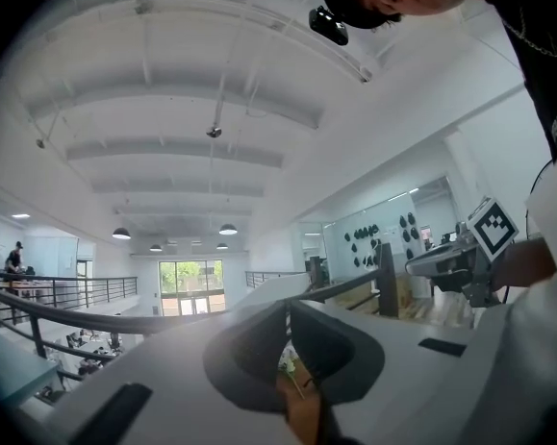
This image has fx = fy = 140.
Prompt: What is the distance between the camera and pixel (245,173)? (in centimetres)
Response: About 374 centimetres

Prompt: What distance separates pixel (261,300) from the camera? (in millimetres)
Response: About 1979 millimetres

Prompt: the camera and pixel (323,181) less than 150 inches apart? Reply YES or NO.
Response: YES

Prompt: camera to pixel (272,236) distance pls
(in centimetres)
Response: About 444 centimetres

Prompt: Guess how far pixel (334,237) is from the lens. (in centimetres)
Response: About 420 centimetres

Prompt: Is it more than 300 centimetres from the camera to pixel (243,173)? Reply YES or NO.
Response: YES

